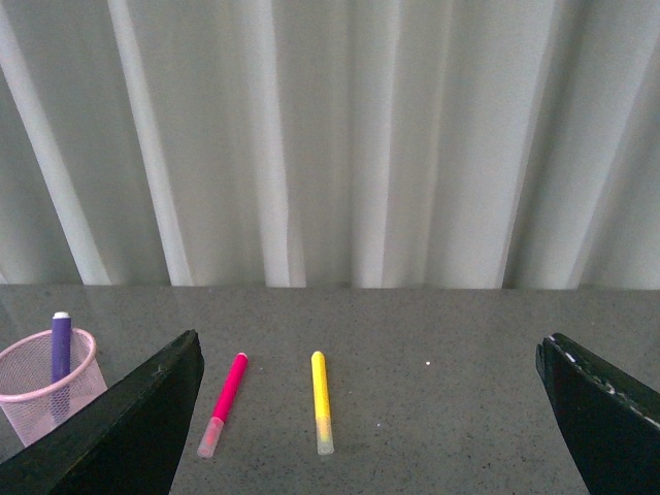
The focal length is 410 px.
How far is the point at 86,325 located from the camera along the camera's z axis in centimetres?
57.1

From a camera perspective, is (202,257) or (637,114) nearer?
(637,114)

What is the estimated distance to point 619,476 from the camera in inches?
2.94

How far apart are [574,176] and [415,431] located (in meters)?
0.402

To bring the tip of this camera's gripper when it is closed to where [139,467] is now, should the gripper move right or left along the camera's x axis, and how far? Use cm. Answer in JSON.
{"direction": "left", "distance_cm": 4.3}

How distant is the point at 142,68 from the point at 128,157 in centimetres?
16.4

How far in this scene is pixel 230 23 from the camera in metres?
0.492

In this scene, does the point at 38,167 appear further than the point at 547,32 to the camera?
Yes

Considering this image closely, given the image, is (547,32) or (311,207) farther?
(311,207)

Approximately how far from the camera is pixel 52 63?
49.9 cm

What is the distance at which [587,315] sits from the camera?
0.577 meters

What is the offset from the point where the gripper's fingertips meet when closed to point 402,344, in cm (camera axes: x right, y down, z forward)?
(8.5, 9.6, 42.5)

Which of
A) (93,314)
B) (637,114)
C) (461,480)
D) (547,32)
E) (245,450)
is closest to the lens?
(461,480)

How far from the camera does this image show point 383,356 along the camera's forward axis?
50.6cm

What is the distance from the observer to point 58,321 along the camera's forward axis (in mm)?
365

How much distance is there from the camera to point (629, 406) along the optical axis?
0.234ft

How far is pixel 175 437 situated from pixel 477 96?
0.538 m

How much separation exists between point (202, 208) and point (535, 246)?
50.6 cm

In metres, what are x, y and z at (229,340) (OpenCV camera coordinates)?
(-0.132, 0.116, 0.538)

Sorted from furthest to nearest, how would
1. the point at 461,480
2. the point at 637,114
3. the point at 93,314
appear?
the point at 93,314 > the point at 637,114 > the point at 461,480

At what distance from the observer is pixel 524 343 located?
524 mm

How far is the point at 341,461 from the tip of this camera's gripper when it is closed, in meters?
0.330

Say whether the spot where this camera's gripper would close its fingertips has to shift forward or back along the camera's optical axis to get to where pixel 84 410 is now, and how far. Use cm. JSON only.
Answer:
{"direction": "back", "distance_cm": 2.8}

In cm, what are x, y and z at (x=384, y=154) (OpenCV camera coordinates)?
(7.0, -12.9, 53.9)

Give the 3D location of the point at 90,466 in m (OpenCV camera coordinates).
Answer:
(-0.037, 0.033, 0.063)

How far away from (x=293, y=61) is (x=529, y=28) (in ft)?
0.896

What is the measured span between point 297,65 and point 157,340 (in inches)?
15.59
